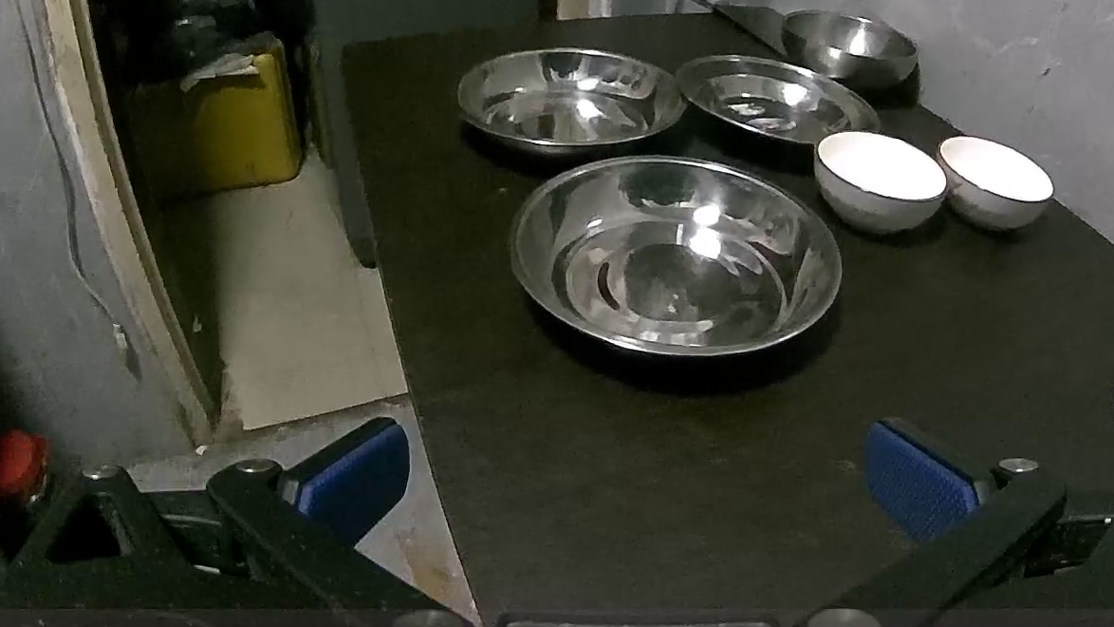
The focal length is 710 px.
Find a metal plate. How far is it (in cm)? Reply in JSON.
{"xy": [784, 102], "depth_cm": 57.6}
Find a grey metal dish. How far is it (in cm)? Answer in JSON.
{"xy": [668, 256], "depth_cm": 39.1}
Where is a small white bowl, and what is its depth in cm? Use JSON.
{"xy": [879, 183], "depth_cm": 45.1}
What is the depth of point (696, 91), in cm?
54.7
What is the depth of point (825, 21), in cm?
65.3
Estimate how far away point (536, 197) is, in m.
0.393
